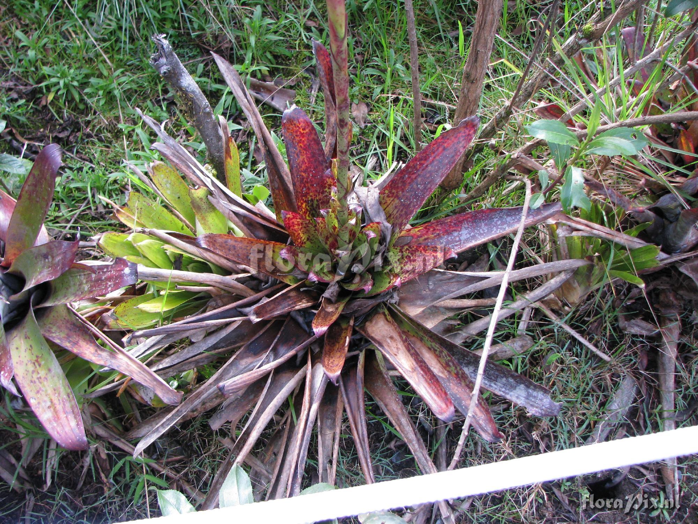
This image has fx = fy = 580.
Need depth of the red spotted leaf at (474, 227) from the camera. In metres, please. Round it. 1.07 metres
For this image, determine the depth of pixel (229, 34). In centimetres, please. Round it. 158 centimetres
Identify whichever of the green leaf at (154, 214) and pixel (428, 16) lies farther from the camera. pixel (428, 16)
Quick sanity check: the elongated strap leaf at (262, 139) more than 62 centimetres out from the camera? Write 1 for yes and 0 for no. 1
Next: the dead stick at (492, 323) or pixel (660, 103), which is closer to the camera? the dead stick at (492, 323)
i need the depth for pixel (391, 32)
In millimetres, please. 1573 millimetres
